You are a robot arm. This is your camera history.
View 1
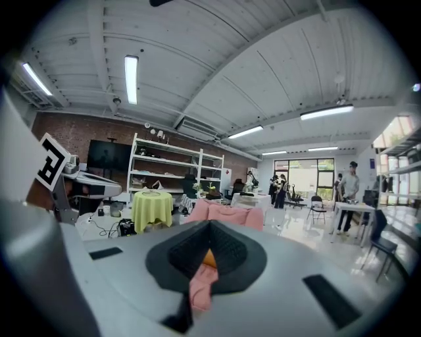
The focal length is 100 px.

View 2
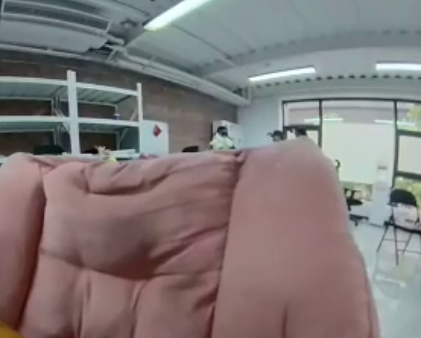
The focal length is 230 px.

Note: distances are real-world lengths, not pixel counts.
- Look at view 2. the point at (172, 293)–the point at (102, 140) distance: 10.8 ft
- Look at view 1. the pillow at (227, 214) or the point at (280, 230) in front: The pillow at (227, 214)
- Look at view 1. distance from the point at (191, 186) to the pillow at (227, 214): 6.6 ft
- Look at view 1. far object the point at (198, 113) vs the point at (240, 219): The point at (198, 113)
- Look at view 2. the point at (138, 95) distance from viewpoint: 10.0 ft
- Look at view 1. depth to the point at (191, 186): 9.0 ft
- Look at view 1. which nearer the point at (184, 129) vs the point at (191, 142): The point at (184, 129)
